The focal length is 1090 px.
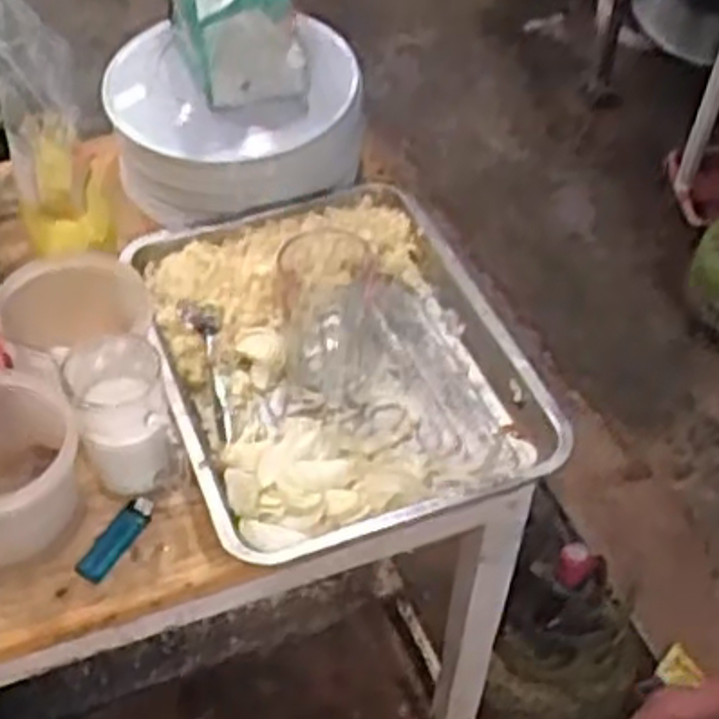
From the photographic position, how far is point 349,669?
4.970 ft

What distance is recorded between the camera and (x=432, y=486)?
0.856m

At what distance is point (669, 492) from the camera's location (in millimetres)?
1790

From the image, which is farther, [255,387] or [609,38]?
[609,38]

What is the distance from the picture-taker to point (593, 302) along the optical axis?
6.647ft

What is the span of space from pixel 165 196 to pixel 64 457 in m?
0.357

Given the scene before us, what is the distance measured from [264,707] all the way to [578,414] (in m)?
0.758

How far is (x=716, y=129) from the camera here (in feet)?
6.779

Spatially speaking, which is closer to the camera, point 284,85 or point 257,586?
point 257,586

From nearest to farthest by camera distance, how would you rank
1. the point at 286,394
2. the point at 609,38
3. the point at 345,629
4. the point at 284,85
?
the point at 286,394 < the point at 284,85 < the point at 345,629 < the point at 609,38

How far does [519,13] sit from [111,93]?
1.536 meters

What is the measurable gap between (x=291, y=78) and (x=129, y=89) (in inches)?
6.72

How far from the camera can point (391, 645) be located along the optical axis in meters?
1.532

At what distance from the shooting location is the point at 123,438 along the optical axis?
789 millimetres

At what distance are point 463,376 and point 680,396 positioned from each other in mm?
1060

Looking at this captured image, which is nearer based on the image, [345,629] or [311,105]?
[311,105]

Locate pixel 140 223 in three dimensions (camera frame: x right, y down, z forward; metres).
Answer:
(-0.215, -0.132, 1.078)

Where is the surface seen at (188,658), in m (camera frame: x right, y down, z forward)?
(-0.226, 0.396, 1.407)

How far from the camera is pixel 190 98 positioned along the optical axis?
104.7 cm

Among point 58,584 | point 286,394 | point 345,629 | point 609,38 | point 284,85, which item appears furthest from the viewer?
point 609,38

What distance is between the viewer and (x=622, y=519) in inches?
69.40

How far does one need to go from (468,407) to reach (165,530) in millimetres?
274

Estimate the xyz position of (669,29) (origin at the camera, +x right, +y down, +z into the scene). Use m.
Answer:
(0.527, -0.559, 2.004)
